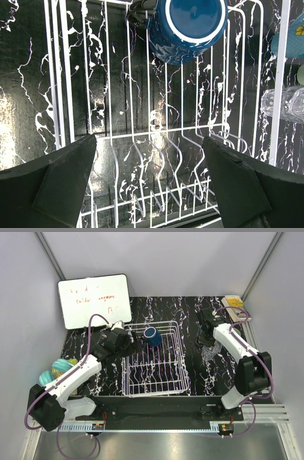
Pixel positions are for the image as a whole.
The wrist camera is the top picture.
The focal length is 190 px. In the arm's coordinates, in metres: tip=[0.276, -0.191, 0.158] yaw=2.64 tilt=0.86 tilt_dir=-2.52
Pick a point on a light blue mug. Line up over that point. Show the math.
Light blue mug: pixel (290, 40)
Going straight down, the gripper lands at: (108, 119)
Error right in the image ≈ 0.370 m
Error up in the image ≈ 0.153 m
Image right, in the arm's axes = (cos(yaw), sin(yaw)) = (cos(2.64), sin(2.64)) = (-0.877, 0.481)
Image up, in the arm's axes = (-sin(yaw), cos(yaw)) = (-0.481, -0.877)
Move = error right × image right + error up × image up = 0.370 × (-0.877, 0.481) + 0.153 × (-0.481, -0.877) = (-0.398, 0.044) m
New position = tip + move = (0.276, -0.191) + (-0.398, 0.044) = (-0.122, -0.147) m
Distance to move = √((-0.398)² + 0.044²) = 0.400 m
Lined up before the move (within 0.02 m)? 0.400 ≥ 0.02, so no
